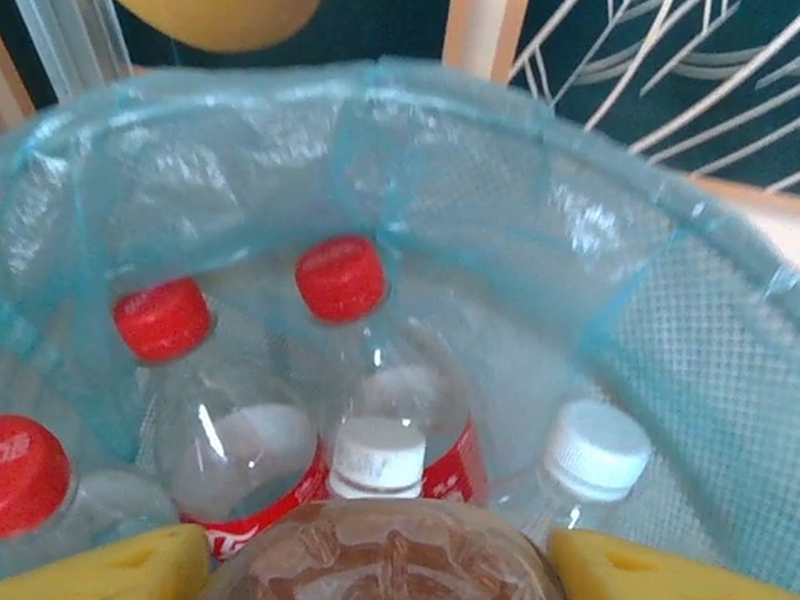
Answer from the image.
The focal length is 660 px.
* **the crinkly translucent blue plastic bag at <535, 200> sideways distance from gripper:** 48 mm right
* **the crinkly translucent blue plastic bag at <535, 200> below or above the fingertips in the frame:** above
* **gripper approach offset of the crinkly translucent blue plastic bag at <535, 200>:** 120 mm
